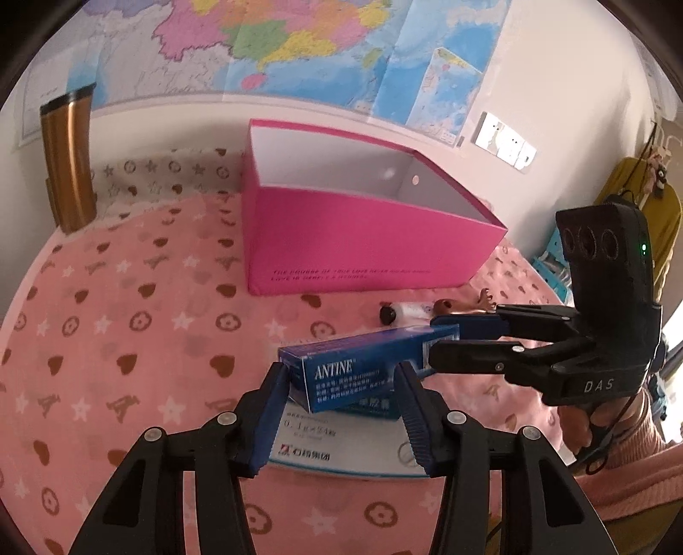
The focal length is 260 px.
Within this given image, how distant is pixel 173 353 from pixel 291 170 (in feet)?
1.06

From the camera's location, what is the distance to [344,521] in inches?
4.71

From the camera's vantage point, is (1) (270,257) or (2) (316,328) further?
(2) (316,328)

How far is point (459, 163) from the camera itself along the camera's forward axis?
18.96 inches

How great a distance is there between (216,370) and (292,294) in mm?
103

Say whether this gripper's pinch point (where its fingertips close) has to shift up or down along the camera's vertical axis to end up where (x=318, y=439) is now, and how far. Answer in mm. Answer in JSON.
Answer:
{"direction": "down", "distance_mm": 48}

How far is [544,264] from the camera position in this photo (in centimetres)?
79.2

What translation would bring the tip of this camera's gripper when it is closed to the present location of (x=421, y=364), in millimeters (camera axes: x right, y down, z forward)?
(44, 1, 7)

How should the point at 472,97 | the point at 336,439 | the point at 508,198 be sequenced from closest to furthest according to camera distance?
the point at 336,439, the point at 472,97, the point at 508,198

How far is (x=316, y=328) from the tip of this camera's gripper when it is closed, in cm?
9.6

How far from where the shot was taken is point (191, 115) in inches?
10.80

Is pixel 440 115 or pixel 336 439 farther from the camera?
pixel 440 115

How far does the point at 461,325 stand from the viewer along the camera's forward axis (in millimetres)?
171

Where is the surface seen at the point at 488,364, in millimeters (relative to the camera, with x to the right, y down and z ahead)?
(74, 33, 116)

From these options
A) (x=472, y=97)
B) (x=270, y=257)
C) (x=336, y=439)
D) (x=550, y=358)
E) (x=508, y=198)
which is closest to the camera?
(x=550, y=358)

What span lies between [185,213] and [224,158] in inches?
4.41

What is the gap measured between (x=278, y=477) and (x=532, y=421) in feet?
0.83

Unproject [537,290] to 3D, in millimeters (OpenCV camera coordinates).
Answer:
(394, -20, 425)

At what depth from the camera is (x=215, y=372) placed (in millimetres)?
167

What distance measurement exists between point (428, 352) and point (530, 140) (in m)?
0.71

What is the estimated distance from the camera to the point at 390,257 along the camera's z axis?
24.7cm

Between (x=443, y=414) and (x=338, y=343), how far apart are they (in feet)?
0.21

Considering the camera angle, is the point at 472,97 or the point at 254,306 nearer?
the point at 254,306

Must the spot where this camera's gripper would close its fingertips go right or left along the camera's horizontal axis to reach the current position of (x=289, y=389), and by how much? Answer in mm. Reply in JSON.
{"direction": "left", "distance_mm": 25}

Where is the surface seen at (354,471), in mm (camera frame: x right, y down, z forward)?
(7, 101, 131)

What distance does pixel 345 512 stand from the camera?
12.4 cm

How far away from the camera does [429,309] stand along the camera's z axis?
0.844ft
